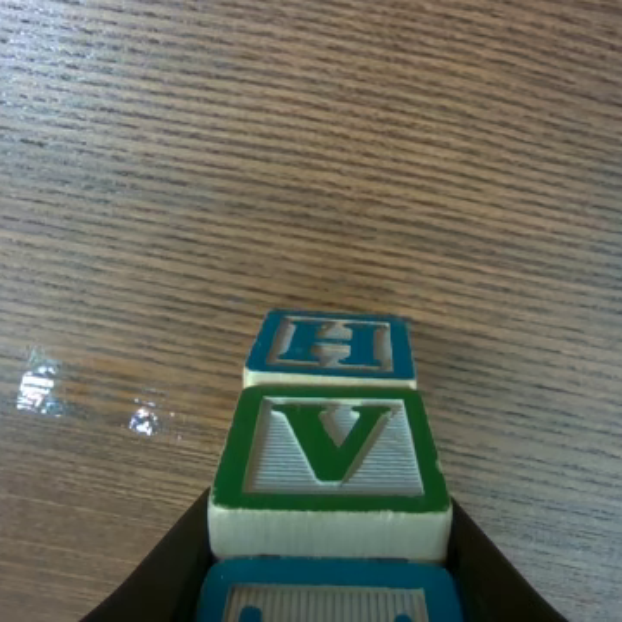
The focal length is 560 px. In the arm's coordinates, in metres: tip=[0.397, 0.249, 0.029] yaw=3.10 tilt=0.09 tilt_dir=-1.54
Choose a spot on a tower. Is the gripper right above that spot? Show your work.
Tower: at (329, 453)
Spot straight below the gripper: (331, 405)
Error right in the image ≈ -0.001 m
Error up in the image ≈ 0.018 m, ignoring height (the point only appears below the landing spot because of the viewpoint)
Image right, in the arm's axes = (cos(yaw), sin(yaw)) = (cos(3.10), sin(3.10)) = (-0.999, 0.042)
Image up, in the arm's axes = (-sin(yaw), cos(yaw)) = (-0.042, -0.999)
Move = error right × image right + error up × image up = -0.001 × (-0.999, 0.042) + 0.018 × (-0.042, -0.999) = (0.000, -0.018) m
Goal = tip + move = (0.397, 0.249) + (0.000, -0.018) = (0.397, 0.231) m
Distance to move = √(0.000² + (-0.018)²) = 0.018 m
Lined up (within 0.02 m)? 0.018 < 0.02, so yes
